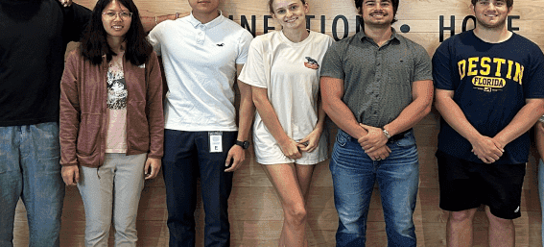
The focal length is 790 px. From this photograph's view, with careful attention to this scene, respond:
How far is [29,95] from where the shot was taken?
153 inches

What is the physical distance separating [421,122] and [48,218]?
6.64 feet

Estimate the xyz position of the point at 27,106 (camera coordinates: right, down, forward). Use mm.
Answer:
(-1189, -84, 3894)

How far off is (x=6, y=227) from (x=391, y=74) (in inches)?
81.1

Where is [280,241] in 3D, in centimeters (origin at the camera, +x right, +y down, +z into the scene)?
(5, 64, 426)

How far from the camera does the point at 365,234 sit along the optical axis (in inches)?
163

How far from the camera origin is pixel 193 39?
4038mm

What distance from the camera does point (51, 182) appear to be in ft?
13.1

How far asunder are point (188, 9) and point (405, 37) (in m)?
1.20

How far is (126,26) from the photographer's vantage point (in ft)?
12.8

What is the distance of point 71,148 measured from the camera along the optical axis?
12.9 ft

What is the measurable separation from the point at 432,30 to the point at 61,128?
201 cm

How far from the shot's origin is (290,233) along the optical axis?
4.09 meters

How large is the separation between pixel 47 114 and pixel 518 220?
259 cm

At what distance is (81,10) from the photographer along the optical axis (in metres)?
4.13

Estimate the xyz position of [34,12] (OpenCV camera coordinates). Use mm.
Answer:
(-1173, -550, 3948)

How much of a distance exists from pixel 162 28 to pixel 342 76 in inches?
38.1

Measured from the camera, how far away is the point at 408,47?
3.94 metres
